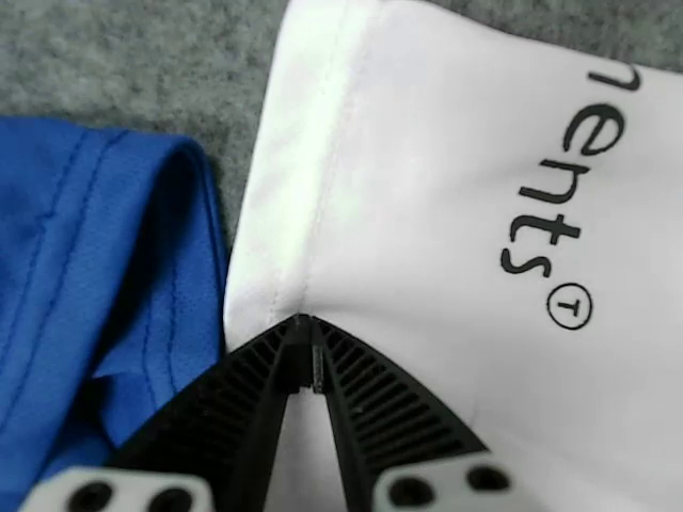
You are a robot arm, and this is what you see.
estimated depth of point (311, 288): 4.7 inches
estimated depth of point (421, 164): 4.6 inches
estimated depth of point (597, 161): 4.7 inches
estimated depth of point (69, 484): 2.9 inches
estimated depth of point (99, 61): 4.6 inches
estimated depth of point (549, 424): 5.0 inches
